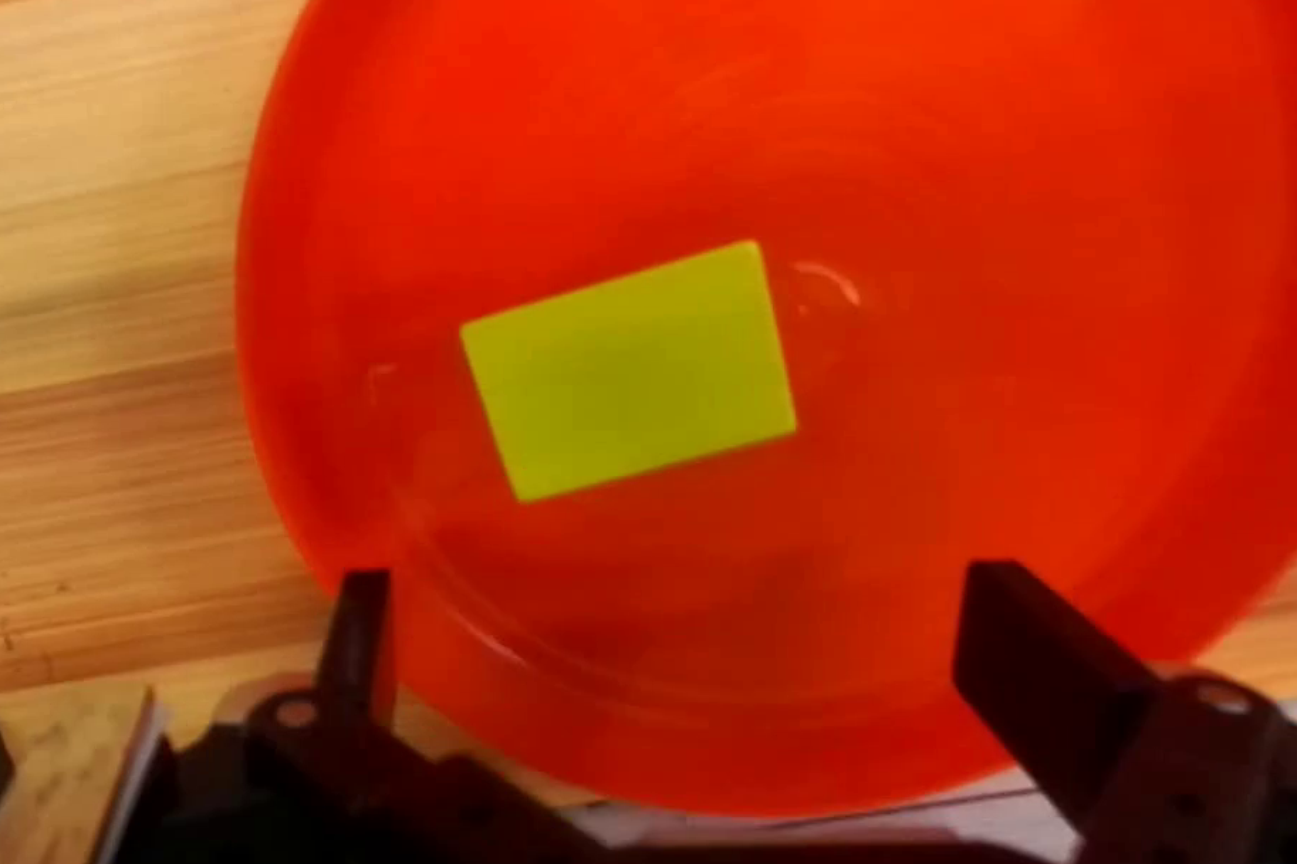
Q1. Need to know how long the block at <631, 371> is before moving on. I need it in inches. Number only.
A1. 1.7

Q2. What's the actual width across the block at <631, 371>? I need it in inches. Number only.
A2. 1.1

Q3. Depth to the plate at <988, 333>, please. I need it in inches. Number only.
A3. 7.2

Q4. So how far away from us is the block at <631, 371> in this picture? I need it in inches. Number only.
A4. 5.7

